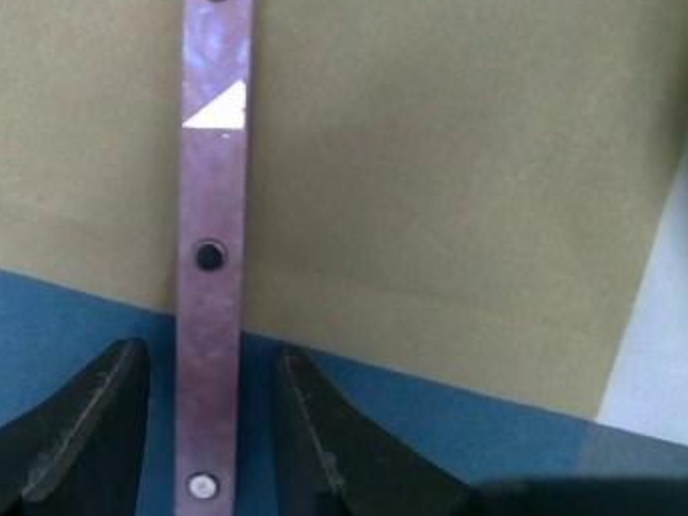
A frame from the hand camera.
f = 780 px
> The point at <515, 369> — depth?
~15 centimetres.
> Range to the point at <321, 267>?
~14 centimetres.
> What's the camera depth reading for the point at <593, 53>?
~14 centimetres.
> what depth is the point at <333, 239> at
~14 centimetres.
